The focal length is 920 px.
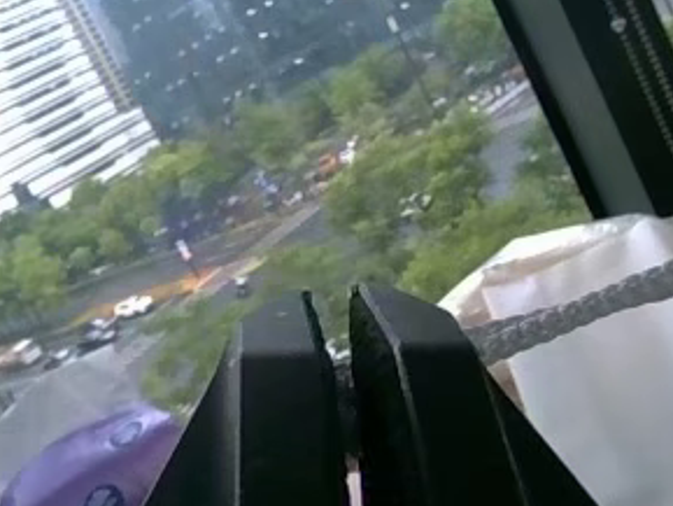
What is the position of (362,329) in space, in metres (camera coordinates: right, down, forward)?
(0.002, 0.007, 0.090)

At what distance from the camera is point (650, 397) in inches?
13.28

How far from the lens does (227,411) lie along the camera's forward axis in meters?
0.07

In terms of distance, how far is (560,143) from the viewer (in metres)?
0.93

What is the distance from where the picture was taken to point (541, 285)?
40.7 centimetres

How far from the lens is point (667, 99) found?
0.82 m

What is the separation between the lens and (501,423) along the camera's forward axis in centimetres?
7.3

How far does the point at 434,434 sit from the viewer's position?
0.07 m

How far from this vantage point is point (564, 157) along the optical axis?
93.3cm

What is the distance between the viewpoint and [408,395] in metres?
0.07
